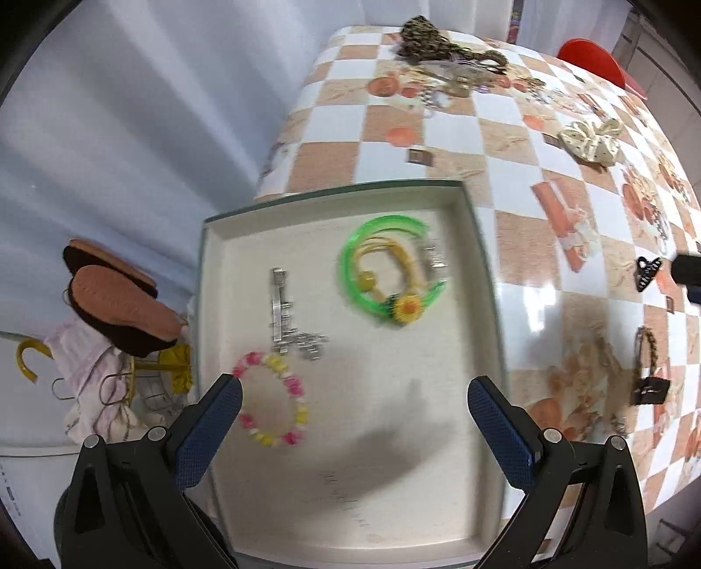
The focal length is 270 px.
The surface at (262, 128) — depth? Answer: Approximately 38.9 cm.
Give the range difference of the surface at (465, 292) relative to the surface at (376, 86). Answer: Approximately -7.0 cm.
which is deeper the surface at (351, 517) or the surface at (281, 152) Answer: The surface at (281, 152).
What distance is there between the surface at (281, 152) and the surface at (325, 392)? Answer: Approximately 23.9 cm.
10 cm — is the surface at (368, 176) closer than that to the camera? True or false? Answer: False.
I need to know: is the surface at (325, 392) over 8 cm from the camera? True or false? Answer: True.
